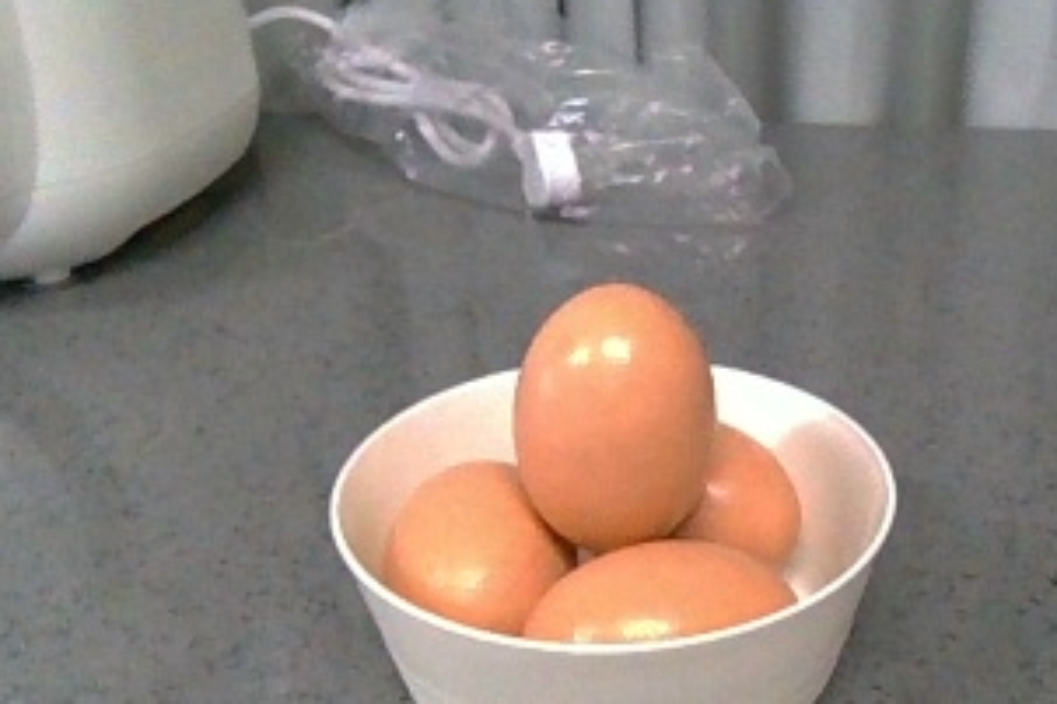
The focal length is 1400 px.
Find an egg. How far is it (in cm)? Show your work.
Location: (617, 390)
Opposite edges: (616, 285), (616, 548)
Size in the image = 548 − 285 = 263 px
Physical size ≈ 5.4 cm
Depth = focal length × physical size ÷ size in the image = 1400 × 5.4 ÷ 263 = 28.7 cm
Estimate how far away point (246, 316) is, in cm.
49.2
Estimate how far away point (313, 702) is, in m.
0.31
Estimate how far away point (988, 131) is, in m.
0.69
